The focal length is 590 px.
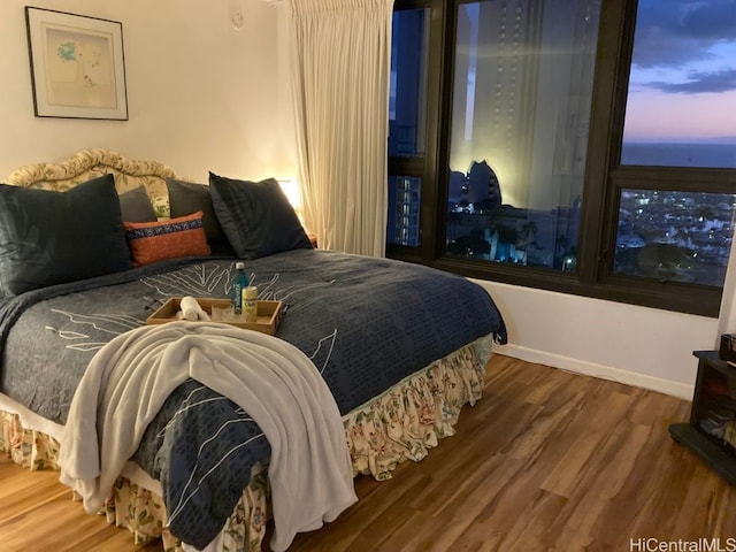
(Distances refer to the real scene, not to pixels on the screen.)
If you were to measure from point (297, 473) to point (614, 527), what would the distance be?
3.68 ft

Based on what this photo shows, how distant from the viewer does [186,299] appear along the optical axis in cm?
205

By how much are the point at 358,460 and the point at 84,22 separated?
8.45 ft

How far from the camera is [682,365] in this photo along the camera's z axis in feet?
9.89

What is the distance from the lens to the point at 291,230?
3334mm

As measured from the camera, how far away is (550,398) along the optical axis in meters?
3.00

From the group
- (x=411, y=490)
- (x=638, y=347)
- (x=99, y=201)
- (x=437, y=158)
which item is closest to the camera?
(x=411, y=490)

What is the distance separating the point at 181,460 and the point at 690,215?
2.73 m

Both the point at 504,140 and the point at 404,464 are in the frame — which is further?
the point at 504,140

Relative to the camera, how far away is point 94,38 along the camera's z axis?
10.1 ft

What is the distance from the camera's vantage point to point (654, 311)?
10.1ft

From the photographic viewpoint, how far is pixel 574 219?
134 inches

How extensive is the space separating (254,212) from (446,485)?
5.74ft

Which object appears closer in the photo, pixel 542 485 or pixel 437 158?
pixel 542 485

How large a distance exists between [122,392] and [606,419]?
216 cm

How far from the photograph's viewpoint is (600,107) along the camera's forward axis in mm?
3102

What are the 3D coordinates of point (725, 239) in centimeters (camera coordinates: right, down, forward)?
(180, -18, 298)

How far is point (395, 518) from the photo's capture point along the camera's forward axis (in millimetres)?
2043

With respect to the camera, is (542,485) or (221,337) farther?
(542,485)

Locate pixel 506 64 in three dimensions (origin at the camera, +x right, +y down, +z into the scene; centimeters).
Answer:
(83, -126, 352)

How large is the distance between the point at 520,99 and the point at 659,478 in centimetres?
220

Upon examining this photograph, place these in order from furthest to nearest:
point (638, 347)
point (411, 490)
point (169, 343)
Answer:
point (638, 347)
point (411, 490)
point (169, 343)

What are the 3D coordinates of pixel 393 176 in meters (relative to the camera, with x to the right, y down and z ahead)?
(0.18, -0.67, 4.00)
